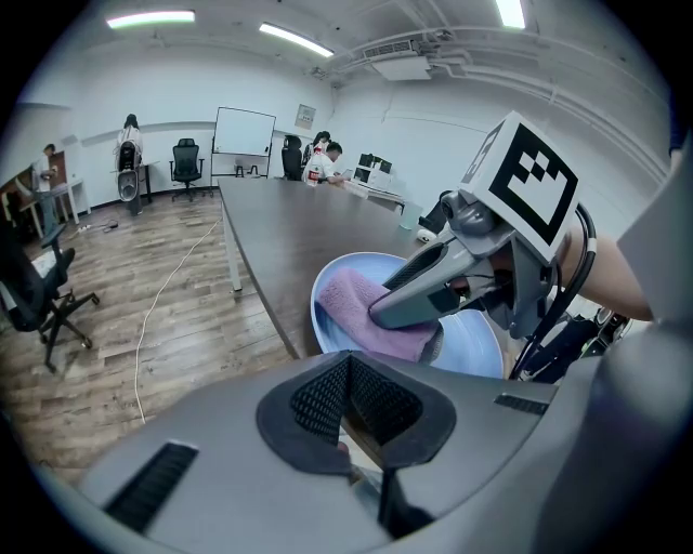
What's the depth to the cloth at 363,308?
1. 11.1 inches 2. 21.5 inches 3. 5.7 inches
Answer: 3
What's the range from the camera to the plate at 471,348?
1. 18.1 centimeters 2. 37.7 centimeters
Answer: 1
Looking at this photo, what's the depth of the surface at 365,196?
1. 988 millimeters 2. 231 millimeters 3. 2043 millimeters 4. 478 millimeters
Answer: 3
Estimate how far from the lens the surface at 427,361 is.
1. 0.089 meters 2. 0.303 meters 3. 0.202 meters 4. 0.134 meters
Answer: 4
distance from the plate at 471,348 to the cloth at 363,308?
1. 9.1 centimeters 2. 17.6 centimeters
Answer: 2
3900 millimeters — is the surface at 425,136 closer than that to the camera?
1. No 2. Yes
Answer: 2
